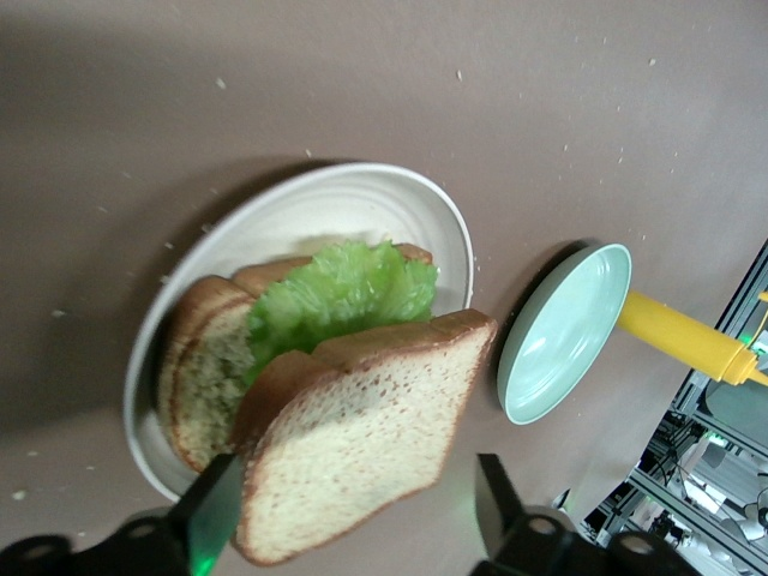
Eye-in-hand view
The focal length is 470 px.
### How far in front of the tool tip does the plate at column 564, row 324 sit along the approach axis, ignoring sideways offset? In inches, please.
12.5

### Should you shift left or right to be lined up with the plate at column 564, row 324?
right

